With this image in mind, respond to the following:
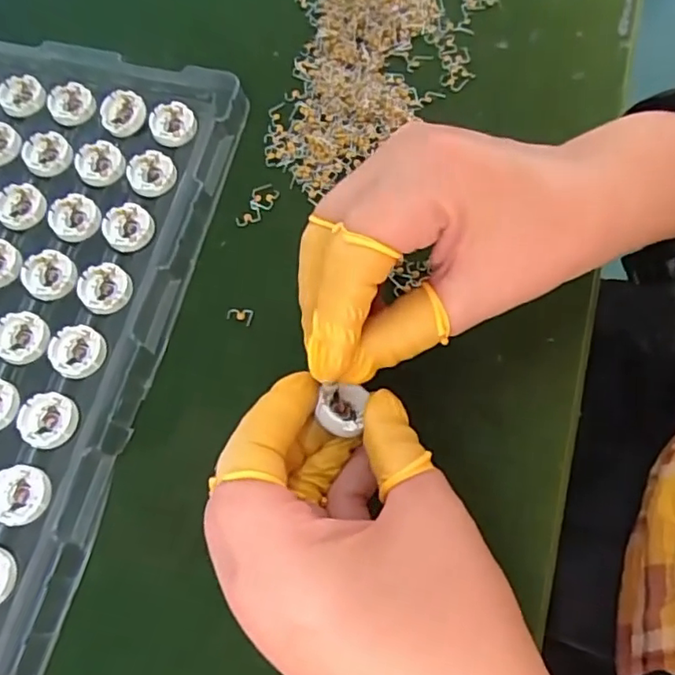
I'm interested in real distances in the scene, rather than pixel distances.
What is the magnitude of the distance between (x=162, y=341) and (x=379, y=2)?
0.214 m

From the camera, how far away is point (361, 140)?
304 millimetres

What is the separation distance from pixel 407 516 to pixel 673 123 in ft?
0.547

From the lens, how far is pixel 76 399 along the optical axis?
257 mm

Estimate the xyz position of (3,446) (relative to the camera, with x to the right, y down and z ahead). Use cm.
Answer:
(-13.8, 4.5, 24.7)

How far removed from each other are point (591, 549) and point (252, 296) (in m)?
0.210

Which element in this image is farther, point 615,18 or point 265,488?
point 615,18

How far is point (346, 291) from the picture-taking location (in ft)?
0.607

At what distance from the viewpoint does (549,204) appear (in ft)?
0.613

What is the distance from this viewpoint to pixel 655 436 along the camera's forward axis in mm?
303

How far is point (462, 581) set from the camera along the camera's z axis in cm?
16.2

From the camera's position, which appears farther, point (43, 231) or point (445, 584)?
point (43, 231)

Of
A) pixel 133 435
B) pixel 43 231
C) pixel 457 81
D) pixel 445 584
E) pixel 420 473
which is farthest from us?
pixel 457 81

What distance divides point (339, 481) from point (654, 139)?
0.167 m

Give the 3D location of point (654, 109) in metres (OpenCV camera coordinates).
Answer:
(0.117, -0.084, 0.222)

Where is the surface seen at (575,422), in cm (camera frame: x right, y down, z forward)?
(10.3, 3.6, 25.8)

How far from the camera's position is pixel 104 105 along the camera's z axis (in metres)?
0.307

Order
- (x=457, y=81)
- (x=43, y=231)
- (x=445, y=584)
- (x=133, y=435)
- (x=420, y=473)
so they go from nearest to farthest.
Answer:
(x=445, y=584)
(x=420, y=473)
(x=133, y=435)
(x=43, y=231)
(x=457, y=81)

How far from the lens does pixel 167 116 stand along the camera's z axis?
12.07 inches

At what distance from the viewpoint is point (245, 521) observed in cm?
16.9

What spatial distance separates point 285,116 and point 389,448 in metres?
0.198

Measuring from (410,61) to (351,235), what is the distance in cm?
19.4

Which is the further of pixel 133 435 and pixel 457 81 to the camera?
pixel 457 81
